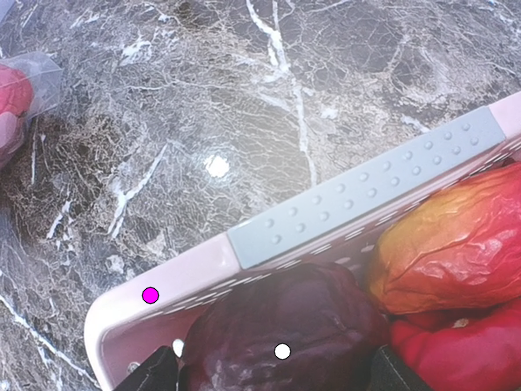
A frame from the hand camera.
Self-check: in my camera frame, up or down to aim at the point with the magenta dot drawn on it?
Up.

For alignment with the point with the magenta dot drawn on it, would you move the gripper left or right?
Left.

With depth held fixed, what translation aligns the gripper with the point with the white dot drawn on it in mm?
2 mm to the right and 16 mm up.

